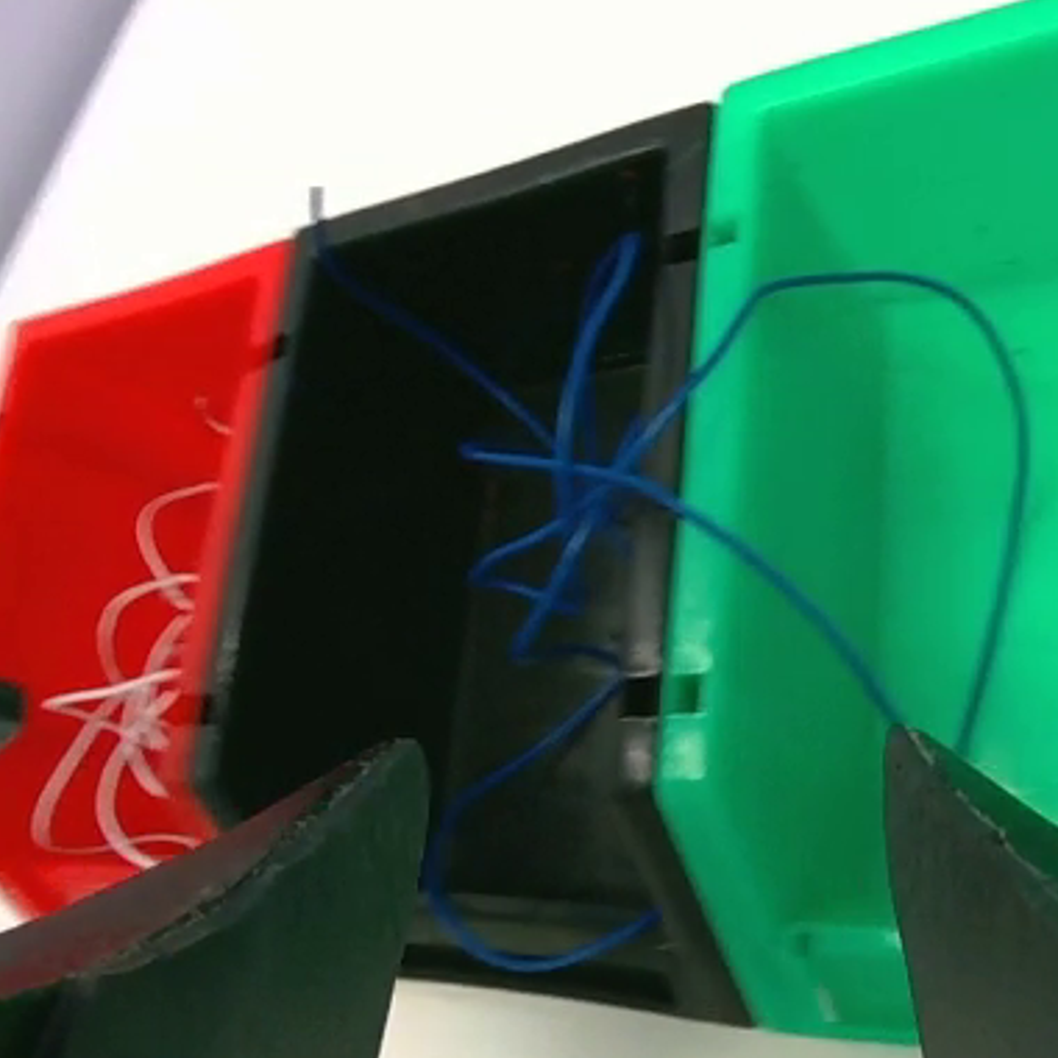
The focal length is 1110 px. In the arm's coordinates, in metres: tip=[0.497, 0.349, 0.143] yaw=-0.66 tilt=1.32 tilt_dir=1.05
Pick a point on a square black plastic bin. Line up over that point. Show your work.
Square black plastic bin: pixel (360, 638)
Spot straight below the gripper: (905, 880)
Error right in the image ≈ -0.128 m
Error up in the image ≈ 0.068 m
Image right, in the arm's axes = (cos(yaw), sin(yaw)) = (cos(-0.66), sin(-0.66)) = (0.790, -0.613)
Image up, in the arm's axes = (-sin(yaw), cos(yaw)) = (0.613, 0.790)
Move = error right × image right + error up × image up = -0.128 × (0.790, -0.613) + 0.068 × (0.613, 0.790) = (-0.059, 0.132) m
Goal = tip + move = (0.497, 0.349) + (-0.059, 0.132) = (0.438, 0.481) m
Length of the move = √((-0.059)² + 0.132²) = 0.145 m
Lined up before the move (within 0.02 m)? 0.145 ≥ 0.02, so no
